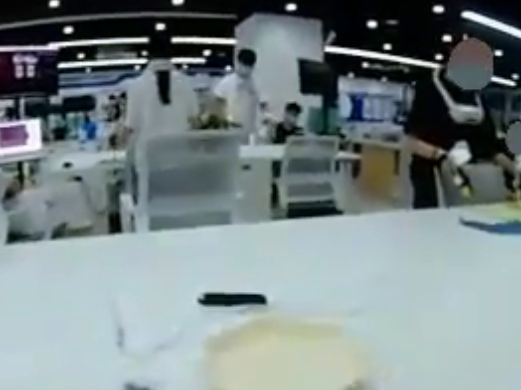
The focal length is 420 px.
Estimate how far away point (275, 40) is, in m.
5.307
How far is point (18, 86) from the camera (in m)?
2.360
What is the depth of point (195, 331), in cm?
63.4
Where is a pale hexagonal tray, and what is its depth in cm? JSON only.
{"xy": [289, 369], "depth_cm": 53.5}
